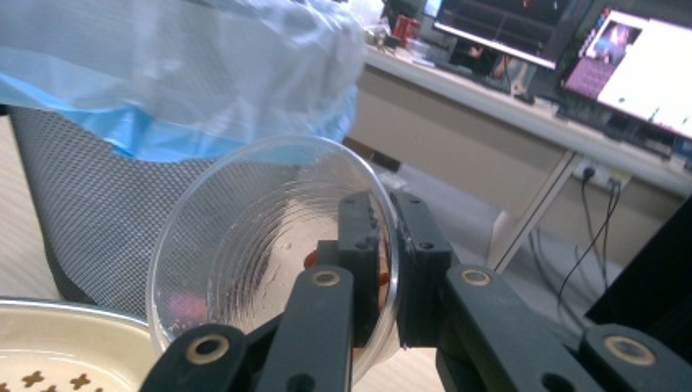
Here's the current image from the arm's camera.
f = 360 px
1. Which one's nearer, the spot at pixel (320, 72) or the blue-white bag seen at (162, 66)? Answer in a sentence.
The blue-white bag seen at (162, 66) is nearer.
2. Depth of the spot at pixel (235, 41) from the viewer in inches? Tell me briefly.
About 6.3 in.
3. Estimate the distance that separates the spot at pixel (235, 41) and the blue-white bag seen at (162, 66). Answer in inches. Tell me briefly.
1.3 in
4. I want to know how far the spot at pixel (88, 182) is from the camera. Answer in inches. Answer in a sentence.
It's about 8.3 in away.
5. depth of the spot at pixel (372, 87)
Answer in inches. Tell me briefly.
Roughly 60.1 in from the viewpoint.
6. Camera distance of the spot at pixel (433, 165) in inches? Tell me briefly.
Roughly 61.0 in.
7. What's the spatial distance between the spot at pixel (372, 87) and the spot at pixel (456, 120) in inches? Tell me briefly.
Roughly 14.9 in in a straight line.
